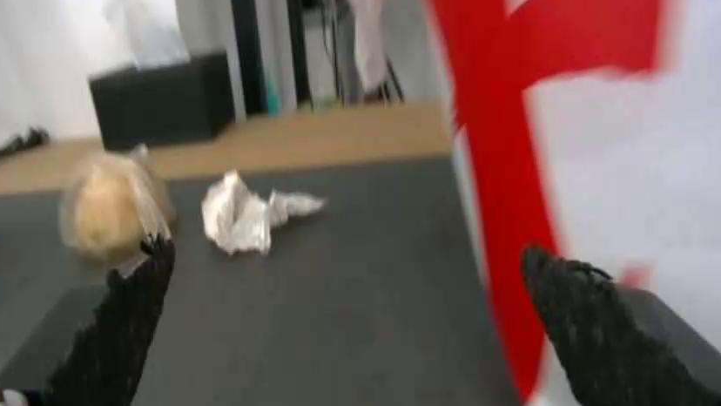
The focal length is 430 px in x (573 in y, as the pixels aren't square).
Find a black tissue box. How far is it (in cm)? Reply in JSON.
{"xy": [171, 104], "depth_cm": 68.8}
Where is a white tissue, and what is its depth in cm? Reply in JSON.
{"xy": [239, 219], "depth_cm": 39.5}
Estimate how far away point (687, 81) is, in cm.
11.4
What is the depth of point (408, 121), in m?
0.641
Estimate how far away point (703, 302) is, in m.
0.126
